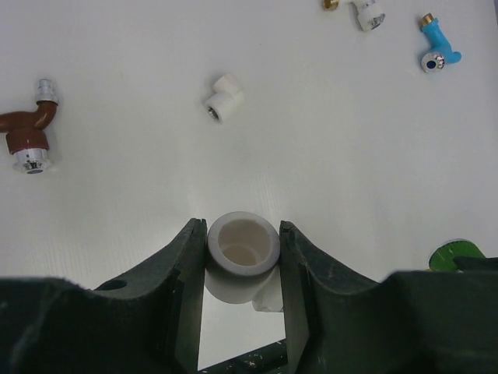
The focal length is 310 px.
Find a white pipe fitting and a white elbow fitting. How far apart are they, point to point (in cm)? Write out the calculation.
White pipe fitting: at (243, 272), depth ≈ 12.4 cm
White elbow fitting: at (222, 104), depth ≈ 39.5 cm
Difference in the image plane ≈ 14.6 cm
Depth difference = 39.5 - 12.4 = 27.1 cm
Straight-line distance = √(difference in the image plane² + depth difference²) = √(14.6² + 27.1²) = 30.8 cm
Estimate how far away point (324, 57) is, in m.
0.489
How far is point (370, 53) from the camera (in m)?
0.520
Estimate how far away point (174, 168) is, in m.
0.407
